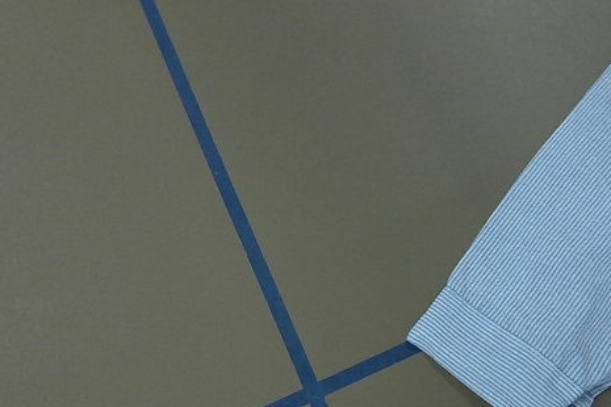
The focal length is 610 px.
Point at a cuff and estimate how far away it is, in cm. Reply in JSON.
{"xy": [499, 366], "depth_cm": 37.9}
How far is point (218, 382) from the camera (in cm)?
39.0
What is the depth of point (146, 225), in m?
0.415
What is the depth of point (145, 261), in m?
0.410
